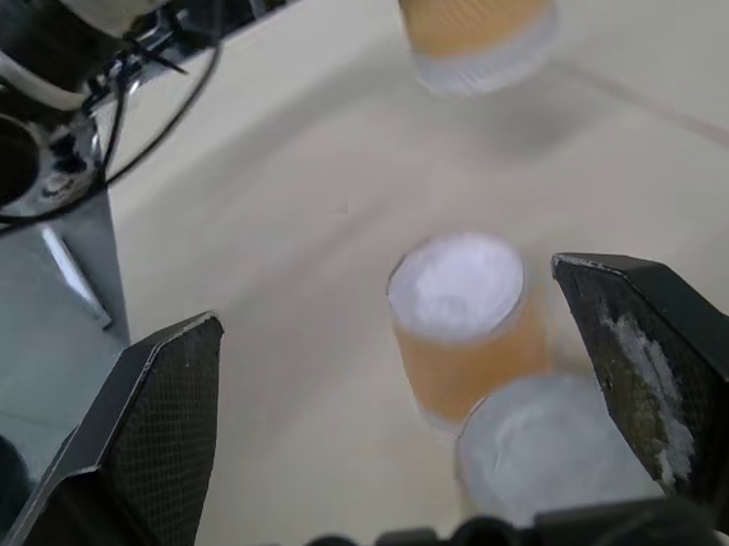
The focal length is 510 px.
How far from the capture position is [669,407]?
69 mm

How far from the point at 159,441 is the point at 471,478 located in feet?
0.334

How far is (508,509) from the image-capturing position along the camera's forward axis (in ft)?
0.439

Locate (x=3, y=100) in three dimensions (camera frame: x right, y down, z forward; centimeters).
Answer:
(-18.9, -9.0, 25.2)

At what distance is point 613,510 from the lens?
4.8 centimetres

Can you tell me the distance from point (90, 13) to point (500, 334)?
24.9cm

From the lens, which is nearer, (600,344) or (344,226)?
(600,344)

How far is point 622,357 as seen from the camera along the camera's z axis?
0.262 ft

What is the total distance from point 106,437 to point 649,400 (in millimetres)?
74

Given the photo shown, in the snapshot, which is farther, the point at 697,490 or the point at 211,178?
the point at 211,178

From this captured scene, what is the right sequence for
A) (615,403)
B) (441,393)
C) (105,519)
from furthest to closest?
(441,393)
(615,403)
(105,519)

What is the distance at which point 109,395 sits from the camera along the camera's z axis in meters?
0.067

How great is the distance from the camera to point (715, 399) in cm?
6.1

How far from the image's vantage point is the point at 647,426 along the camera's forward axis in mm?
74

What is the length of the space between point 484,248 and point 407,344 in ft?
0.164

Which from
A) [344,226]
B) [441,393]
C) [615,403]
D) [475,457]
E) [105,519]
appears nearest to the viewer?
[105,519]

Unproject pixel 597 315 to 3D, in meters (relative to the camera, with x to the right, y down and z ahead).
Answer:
(0.040, 0.007, 0.087)

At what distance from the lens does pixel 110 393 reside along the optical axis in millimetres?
67

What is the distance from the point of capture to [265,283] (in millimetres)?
339

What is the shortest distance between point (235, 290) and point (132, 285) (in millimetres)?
90

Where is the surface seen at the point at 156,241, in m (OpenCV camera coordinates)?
(-0.168, -0.026, 0.400)

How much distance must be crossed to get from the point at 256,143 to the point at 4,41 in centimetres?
23.6

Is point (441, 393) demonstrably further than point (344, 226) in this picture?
No
